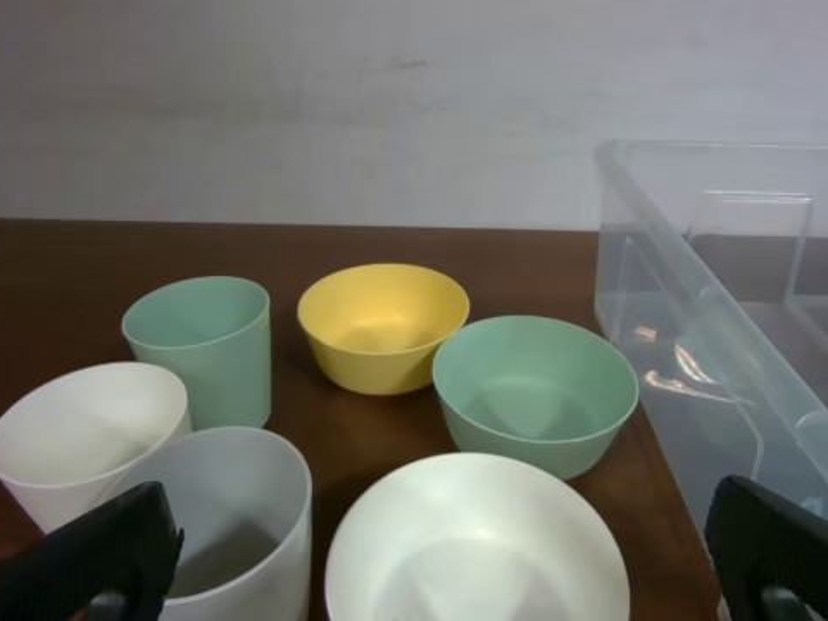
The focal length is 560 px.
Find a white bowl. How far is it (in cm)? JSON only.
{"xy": [471, 542], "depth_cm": 27.5}
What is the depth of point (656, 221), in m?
0.312
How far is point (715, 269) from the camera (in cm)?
47.8
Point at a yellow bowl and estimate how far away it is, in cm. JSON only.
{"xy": [380, 311], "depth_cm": 44.6}
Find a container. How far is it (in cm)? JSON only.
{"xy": [797, 268], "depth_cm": 47.7}
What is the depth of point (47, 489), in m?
0.215
